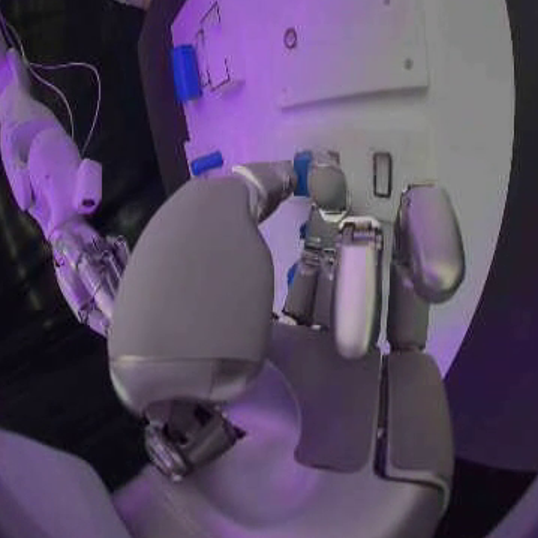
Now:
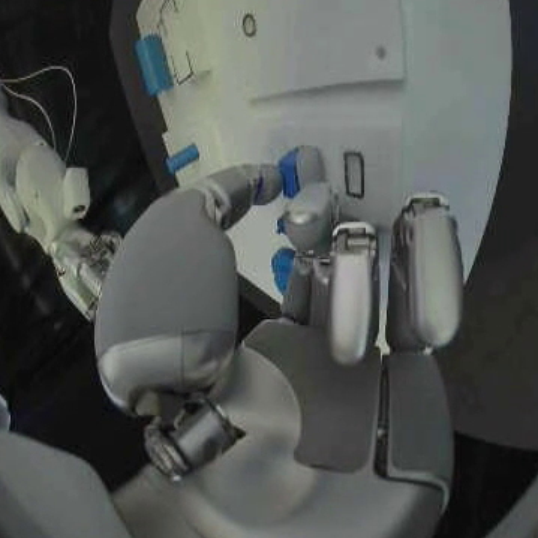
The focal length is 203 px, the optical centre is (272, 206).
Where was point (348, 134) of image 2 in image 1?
[377, 136]
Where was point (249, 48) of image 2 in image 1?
[288, 59]
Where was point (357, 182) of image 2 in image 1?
[384, 181]
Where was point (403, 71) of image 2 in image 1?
[428, 79]
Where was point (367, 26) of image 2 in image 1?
[397, 42]
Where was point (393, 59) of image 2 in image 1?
[418, 69]
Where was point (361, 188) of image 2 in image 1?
[389, 187]
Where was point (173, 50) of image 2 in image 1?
[208, 59]
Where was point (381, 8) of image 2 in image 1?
[408, 28]
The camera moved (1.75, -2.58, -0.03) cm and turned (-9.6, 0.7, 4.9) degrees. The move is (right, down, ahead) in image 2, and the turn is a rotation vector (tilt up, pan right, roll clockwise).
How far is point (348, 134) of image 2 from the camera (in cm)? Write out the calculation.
Match in image 1: (377, 136)
Lens distortion: too large to triangulate
Estimated depth ≈ 10.6 cm
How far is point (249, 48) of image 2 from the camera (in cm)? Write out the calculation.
Match in image 1: (288, 59)
Lens distortion: too large to triangulate
Estimated depth ≈ 12.2 cm
